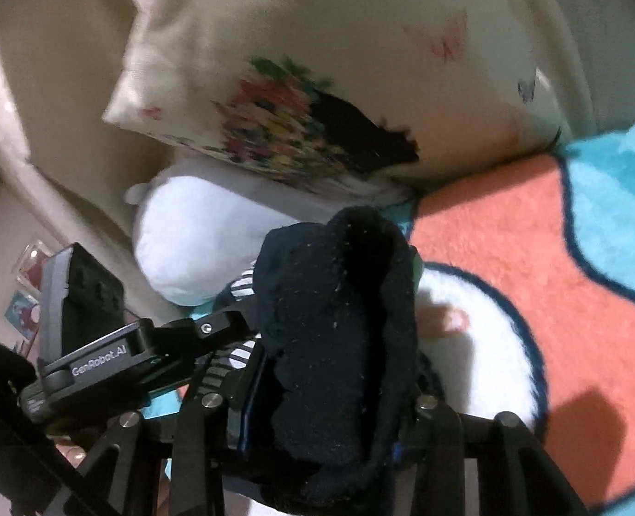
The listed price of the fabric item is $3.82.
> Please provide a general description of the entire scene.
A black gripper device holds a folded piece of black fabric in front of a soft, colorful blanket in orange, white and turquoise. Behind it are a rounded white plush object and a pale cushion printed with flowers and a dark animal-like figure. Beige fabric and some small pictures are visible toward the left.
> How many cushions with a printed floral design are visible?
One
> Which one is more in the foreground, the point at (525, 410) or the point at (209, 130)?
the point at (525, 410)
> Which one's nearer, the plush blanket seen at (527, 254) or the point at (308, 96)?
the plush blanket seen at (527, 254)
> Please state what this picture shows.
The picture shows a black gripper holding dark fabric above a brightly colored plush surface, with a printed cushion and a white plush object behind it.
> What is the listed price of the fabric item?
$3.82
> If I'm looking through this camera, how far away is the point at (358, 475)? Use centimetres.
7.7 cm
